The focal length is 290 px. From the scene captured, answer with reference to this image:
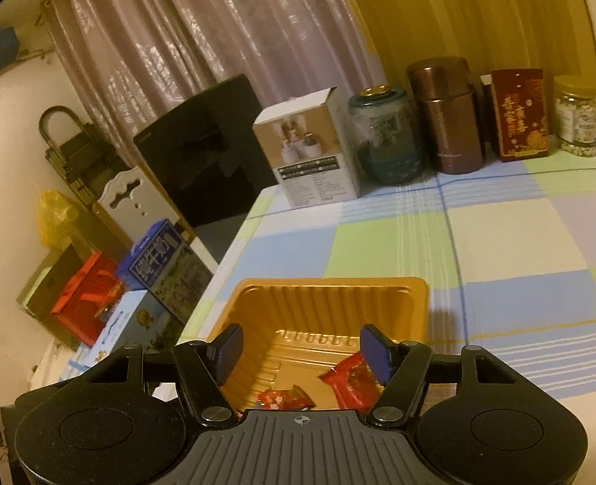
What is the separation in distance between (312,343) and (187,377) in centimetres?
26.3

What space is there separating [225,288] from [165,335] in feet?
1.441

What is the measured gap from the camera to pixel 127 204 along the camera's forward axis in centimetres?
119.3

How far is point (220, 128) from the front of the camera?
2.265ft

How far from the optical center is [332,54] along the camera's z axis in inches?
44.28

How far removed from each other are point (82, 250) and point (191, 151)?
1294mm

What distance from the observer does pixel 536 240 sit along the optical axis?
27.9 centimetres

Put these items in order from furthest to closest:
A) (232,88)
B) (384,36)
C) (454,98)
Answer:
1. (232,88)
2. (384,36)
3. (454,98)

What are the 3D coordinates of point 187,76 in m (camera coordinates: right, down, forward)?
(-0.589, -0.895, 1.305)

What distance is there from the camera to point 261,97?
1.376 meters

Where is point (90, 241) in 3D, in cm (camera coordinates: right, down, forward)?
(-133.0, -2.7, 152.9)

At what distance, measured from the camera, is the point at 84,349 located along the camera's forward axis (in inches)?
41.73

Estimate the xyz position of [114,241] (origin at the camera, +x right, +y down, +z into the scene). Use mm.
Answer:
(-1222, -26, 1678)

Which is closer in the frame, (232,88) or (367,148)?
(367,148)

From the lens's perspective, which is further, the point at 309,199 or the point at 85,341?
the point at 85,341

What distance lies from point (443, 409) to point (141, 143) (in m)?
0.949

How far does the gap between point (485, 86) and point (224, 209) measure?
0.761 metres

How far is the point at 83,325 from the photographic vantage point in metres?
0.843

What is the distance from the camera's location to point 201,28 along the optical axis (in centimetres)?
114.6

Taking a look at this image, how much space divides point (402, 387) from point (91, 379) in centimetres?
8.6

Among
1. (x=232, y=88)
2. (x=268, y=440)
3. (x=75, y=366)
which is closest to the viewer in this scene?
(x=268, y=440)

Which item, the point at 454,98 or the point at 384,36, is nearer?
the point at 454,98

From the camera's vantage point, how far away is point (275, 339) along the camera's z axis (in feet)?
1.114
